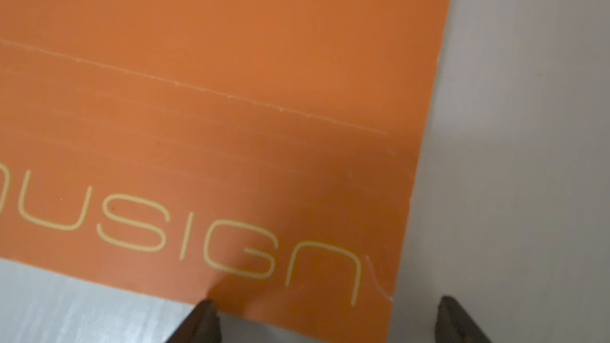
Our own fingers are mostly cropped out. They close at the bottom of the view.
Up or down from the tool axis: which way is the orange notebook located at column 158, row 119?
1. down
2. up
2. up

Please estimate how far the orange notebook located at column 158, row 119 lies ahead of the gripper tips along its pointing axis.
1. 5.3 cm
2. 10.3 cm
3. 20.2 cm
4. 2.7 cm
4. 2.7 cm

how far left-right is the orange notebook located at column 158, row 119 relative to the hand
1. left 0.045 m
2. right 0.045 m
1. left 0.045 m

